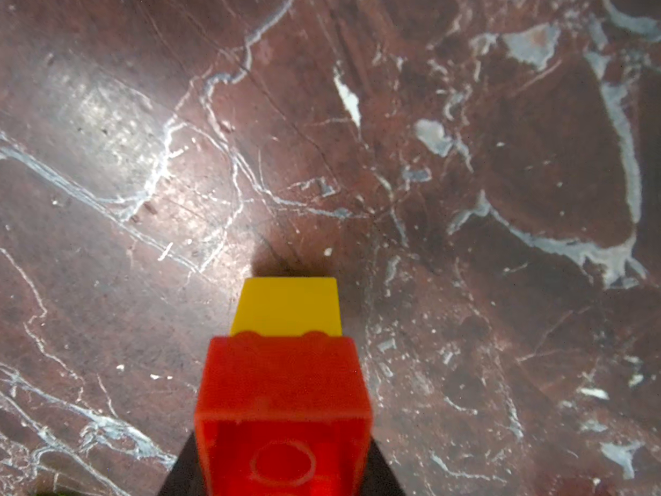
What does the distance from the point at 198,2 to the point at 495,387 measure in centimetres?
16.5

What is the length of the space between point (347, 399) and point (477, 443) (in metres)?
0.129

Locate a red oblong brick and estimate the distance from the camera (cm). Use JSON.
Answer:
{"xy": [282, 399], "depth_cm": 6.8}

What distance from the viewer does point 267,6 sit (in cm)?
9.4

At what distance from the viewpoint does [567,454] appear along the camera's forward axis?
0.579ft

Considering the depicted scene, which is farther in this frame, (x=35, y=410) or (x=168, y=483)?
(x=35, y=410)

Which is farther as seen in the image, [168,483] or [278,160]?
[278,160]

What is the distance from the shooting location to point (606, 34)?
0.340 ft

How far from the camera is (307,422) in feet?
0.221

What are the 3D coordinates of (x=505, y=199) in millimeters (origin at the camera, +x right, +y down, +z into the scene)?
(54, -15, 123)

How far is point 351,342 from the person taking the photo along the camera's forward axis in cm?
8.2

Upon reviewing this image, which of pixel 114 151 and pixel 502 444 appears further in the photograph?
pixel 502 444

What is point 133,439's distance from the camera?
16.9 centimetres

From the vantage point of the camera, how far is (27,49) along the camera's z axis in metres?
0.094

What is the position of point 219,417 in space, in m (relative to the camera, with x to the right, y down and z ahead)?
(-0.021, 0.029, 0.065)

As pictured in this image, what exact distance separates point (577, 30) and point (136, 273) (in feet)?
0.503

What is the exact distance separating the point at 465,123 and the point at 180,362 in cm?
13.5

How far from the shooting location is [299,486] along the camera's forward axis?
0.076 meters
